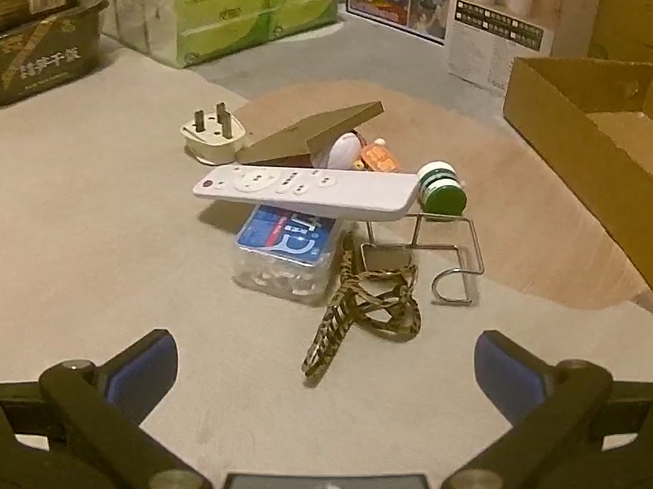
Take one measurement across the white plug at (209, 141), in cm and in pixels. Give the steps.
Actual size ≈ 4.5 cm
Opposite edges: (193, 155), (236, 118)
Size in the image = √((236 − 193)² + (155 − 118)²) = 57 px
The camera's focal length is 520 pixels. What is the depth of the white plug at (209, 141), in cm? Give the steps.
Distance = focal length × actual size / size in the image = 520 × 4.5 / 57 = 41.1 cm
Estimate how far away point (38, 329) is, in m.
0.261
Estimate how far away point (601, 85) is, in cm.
48.7
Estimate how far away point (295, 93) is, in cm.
50.2
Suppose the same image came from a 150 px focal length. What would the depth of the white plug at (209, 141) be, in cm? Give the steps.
Distance = focal length × actual size / size in the image = 150 × 4.5 / 57 = 11.8 cm
